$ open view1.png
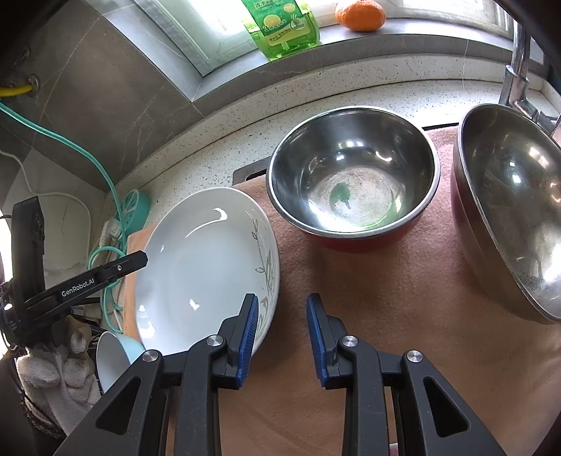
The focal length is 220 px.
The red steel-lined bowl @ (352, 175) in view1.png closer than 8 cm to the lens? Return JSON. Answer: {"answer": false}
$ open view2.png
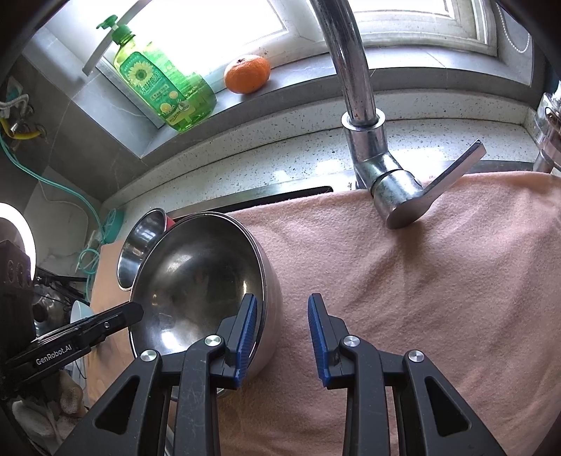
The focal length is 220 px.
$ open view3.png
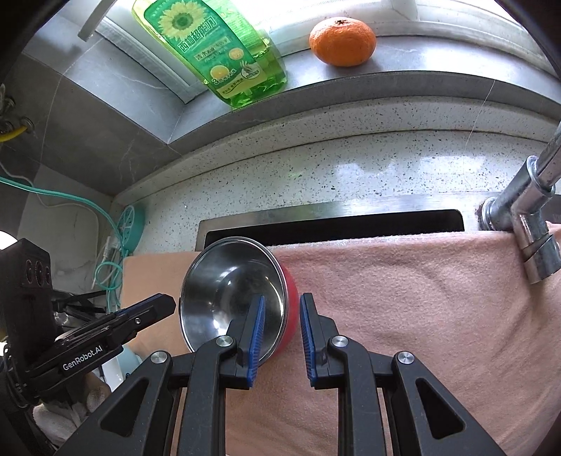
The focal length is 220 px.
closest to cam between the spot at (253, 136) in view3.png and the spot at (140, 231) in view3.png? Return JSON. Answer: {"answer": "spot at (253, 136) in view3.png"}
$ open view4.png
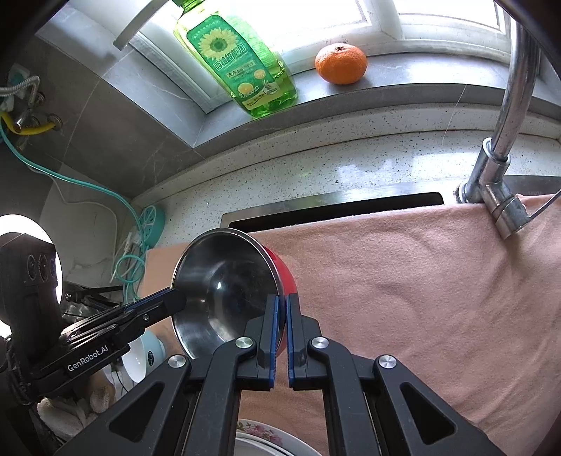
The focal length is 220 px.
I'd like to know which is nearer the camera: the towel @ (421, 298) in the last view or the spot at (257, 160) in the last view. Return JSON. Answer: {"answer": "towel @ (421, 298) in the last view"}
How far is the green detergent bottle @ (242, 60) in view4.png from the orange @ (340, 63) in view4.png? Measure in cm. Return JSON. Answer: {"answer_cm": 13}
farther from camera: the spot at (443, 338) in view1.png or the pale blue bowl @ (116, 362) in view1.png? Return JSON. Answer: {"answer": "pale blue bowl @ (116, 362) in view1.png"}
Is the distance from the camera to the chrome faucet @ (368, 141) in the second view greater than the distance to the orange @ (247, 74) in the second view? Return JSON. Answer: {"answer": false}
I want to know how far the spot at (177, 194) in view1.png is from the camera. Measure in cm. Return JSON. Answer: {"answer_cm": 33}
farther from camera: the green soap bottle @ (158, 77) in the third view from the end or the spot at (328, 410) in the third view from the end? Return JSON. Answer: {"answer": "green soap bottle @ (158, 77) in the third view from the end"}
